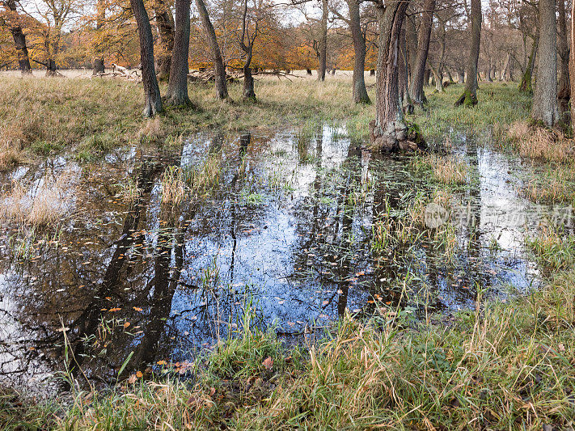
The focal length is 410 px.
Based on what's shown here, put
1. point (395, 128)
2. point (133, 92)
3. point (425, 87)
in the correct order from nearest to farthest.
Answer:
point (395, 128)
point (133, 92)
point (425, 87)

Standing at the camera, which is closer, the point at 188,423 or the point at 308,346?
the point at 188,423

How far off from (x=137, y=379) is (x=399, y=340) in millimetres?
2052

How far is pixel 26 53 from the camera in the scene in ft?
79.4

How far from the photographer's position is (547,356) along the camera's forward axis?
2975mm

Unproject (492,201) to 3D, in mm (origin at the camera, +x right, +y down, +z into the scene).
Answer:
(3661, -244, 7457)

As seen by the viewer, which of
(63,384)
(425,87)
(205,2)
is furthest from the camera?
(425,87)

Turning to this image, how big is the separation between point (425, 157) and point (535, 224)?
16.3 ft

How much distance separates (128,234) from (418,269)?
4022mm

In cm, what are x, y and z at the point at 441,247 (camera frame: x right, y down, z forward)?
(210, 44, 567)

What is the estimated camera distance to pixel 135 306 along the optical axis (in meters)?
4.16

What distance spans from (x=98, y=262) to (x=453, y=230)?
476 centimetres

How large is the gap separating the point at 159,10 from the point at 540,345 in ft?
75.7

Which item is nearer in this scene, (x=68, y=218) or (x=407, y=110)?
(x=68, y=218)

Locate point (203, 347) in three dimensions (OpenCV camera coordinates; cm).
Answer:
(-71, 111, 349)

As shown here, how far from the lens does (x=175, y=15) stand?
1615 cm

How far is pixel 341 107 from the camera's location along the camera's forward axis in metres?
22.4

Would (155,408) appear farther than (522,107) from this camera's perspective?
No

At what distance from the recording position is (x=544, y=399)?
2540 mm

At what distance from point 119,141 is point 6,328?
31.4 feet

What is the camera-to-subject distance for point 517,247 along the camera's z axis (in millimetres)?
5528

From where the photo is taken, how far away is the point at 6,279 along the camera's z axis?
4.56 metres

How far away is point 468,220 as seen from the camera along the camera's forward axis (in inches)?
258
